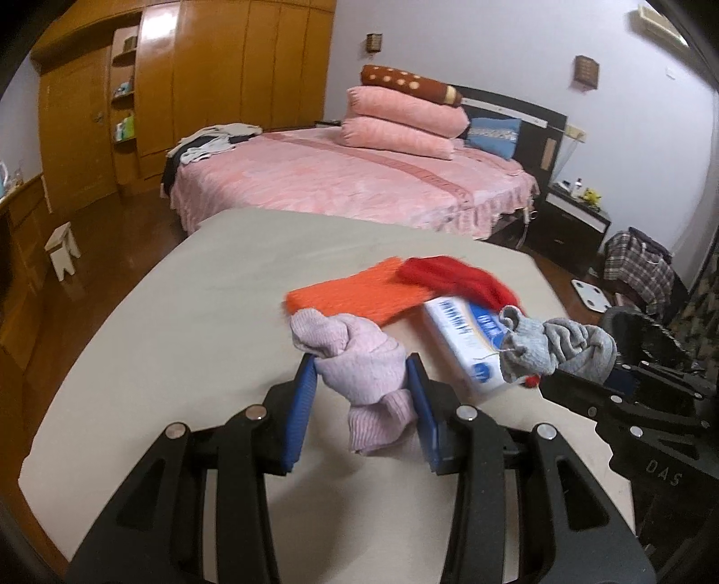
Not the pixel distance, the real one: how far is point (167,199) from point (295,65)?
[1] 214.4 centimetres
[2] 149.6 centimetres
[1]
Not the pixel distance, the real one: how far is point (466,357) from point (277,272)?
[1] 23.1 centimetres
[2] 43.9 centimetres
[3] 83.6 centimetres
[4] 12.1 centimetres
[1]
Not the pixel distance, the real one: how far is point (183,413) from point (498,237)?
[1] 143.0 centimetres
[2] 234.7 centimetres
[1]
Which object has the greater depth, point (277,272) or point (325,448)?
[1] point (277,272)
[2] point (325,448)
[1]
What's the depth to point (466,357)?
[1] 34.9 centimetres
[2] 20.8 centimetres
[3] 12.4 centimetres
[2]
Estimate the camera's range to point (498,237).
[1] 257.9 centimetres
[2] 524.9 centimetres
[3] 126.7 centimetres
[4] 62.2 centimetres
[3]
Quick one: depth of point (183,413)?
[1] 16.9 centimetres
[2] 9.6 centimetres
[1]
